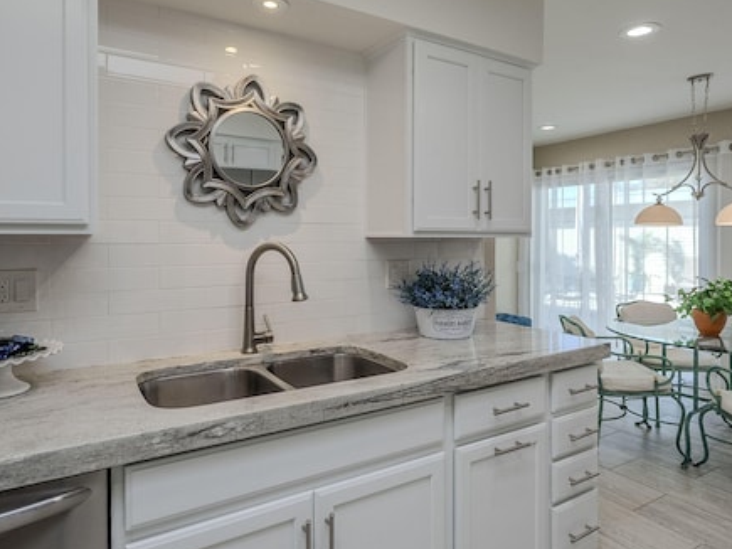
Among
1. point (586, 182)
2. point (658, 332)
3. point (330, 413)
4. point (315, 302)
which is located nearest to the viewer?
point (330, 413)

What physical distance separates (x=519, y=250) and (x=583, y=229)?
1.03 m

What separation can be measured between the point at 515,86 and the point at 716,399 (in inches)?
88.5

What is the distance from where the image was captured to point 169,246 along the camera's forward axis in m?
1.74

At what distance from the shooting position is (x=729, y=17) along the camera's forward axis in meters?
2.43

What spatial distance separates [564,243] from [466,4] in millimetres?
4261

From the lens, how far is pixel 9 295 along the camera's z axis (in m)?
1.49

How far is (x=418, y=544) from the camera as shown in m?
1.54

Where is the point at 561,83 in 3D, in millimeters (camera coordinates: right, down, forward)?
(1467, -1446, 3549)

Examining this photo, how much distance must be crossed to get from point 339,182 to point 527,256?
464cm

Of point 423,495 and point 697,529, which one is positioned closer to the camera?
point 423,495

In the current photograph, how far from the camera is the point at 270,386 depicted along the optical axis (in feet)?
5.42

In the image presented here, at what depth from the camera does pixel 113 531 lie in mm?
1090

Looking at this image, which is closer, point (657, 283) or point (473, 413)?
point (473, 413)

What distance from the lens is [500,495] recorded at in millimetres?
1714

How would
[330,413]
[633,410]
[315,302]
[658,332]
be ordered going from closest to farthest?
[330,413] → [315,302] → [658,332] → [633,410]

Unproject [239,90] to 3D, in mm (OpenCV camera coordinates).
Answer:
(-489, -715, 1806)

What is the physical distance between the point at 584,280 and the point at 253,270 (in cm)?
463

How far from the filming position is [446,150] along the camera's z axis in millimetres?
1991

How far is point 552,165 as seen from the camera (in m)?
5.93

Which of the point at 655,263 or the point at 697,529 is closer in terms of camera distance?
the point at 697,529

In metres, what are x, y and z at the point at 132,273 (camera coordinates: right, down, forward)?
(-0.82, -0.01, 1.68)

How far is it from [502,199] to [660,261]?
11.0 ft
